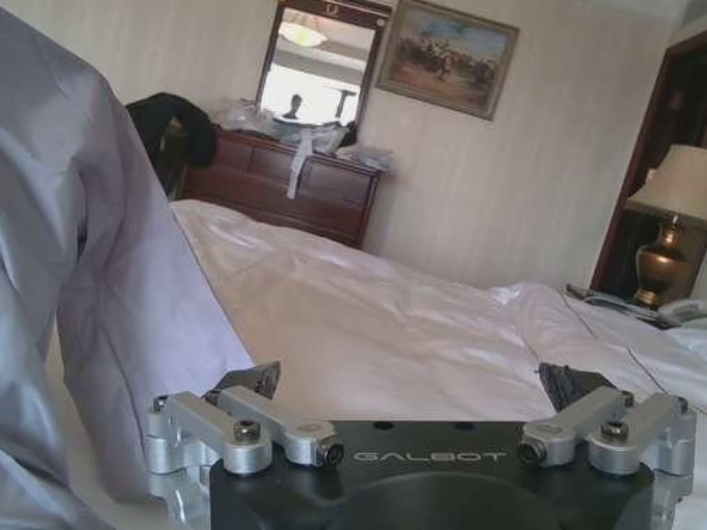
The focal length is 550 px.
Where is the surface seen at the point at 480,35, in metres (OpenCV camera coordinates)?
(0.827, -1.502, 3.499)

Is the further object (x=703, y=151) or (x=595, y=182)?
(x=595, y=182)

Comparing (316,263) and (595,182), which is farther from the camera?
(595,182)

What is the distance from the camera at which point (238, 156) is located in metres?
3.300

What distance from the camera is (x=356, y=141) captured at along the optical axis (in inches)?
143.24

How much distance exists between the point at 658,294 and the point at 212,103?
2.722m

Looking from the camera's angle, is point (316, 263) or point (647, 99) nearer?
point (316, 263)

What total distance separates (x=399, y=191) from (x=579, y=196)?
1.218 meters

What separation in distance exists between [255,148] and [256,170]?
5.22 inches

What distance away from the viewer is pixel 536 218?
3673 mm

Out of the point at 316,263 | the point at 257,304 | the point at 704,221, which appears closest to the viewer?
the point at 257,304

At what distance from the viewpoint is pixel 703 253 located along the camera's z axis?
2.437 metres

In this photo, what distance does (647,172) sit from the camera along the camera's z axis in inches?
135.04

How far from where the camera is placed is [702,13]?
9.984 ft

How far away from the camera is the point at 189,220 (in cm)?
155.7

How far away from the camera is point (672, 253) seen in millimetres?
2319

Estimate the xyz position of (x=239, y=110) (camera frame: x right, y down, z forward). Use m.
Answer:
(-0.684, -0.934, 3.322)

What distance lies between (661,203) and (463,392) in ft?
6.286

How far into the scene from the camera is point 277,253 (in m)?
1.433

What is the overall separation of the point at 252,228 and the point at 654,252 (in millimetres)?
1765

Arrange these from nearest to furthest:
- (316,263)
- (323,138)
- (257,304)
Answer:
(257,304)
(316,263)
(323,138)

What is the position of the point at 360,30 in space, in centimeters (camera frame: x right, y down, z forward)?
(4.6, -153.4, 353.2)

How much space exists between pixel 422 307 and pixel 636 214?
9.105 feet
